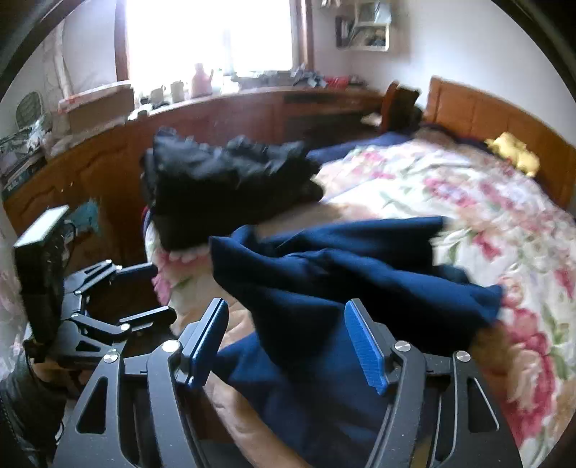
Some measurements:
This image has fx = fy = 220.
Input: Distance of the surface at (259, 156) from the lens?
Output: Approx. 49.9 cm
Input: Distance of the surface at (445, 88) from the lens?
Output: Approx. 108.6 cm
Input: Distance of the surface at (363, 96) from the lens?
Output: Approx. 149.0 cm
